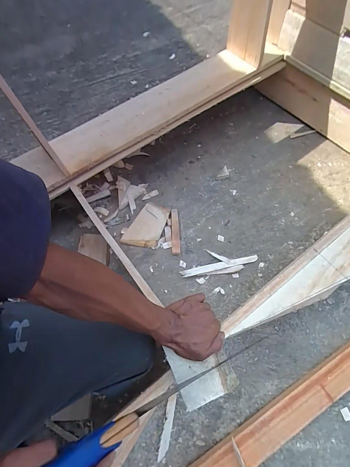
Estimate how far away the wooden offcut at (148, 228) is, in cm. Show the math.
Edge pixels: (153, 204), (136, 246)
Physical span ≈ 14.0 cm
Apparent span = sqrt((153 - 136)^2 + (246 - 204)^2) = 45 px
Focal length ≈ 240 px
Depth = focal length * physical span / apparent span = 240 * 14.0 / 45 = 74.7 cm
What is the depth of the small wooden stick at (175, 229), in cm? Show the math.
Edge pixels: (174, 209), (176, 254)
Physical span ≈ 14.1 cm
Apparent span = sqrt((176 - 174)^2 + (254 - 209)^2) = 45 px
Depth = focal length * physical span / apparent span = 240 * 14.1 / 45 = 75.2 cm
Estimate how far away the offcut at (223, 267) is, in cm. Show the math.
Edge pixels: (181, 275), (256, 260)
Physical span ≈ 22.0 cm
Apparent span = sqrt((256 - 181)^2 + (275 - 260)^2) = 76 px
Depth = focal length * physical span / apparent span = 240 * 22.0 / 76 = 69.5 cm
